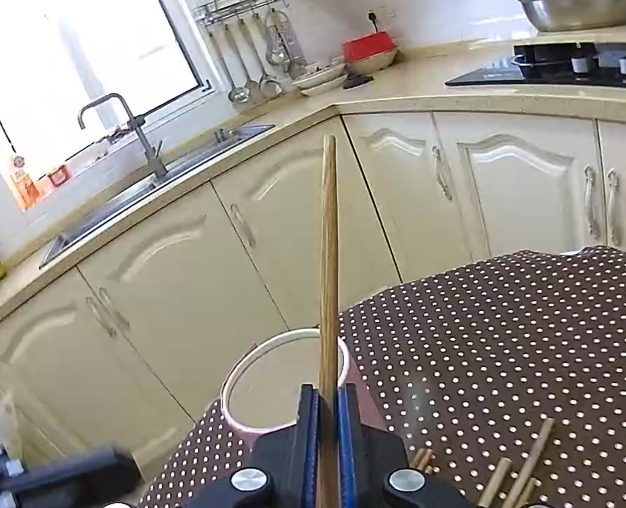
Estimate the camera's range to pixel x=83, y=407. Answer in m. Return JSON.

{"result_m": 1.092}

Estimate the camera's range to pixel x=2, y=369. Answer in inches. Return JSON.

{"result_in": 37.7}

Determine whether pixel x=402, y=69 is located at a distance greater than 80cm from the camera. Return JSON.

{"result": true}

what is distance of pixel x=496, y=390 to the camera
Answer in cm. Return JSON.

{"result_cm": 28.9}

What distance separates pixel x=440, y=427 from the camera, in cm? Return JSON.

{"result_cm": 28.2}

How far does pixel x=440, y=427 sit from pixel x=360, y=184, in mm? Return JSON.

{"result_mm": 1098}

